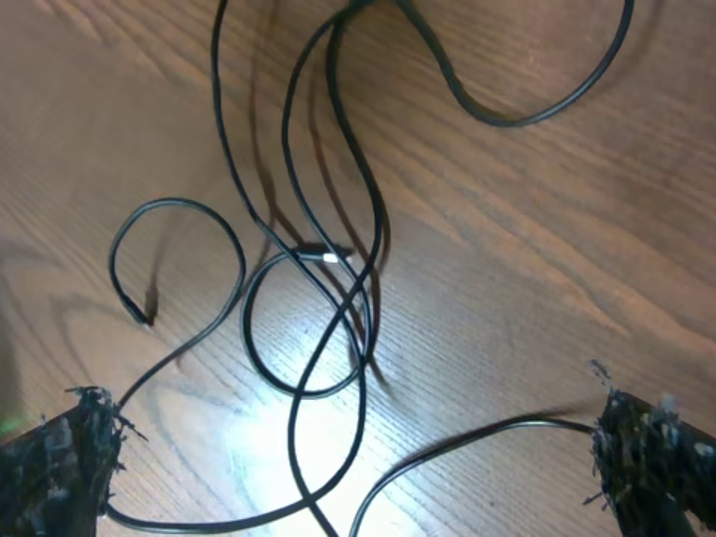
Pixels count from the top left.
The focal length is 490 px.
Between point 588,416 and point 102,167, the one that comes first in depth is point 588,416.
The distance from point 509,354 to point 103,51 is 39 cm.
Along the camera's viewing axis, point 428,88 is 31 cm out.
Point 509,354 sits 30 cm from the camera.
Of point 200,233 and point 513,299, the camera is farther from point 200,233.
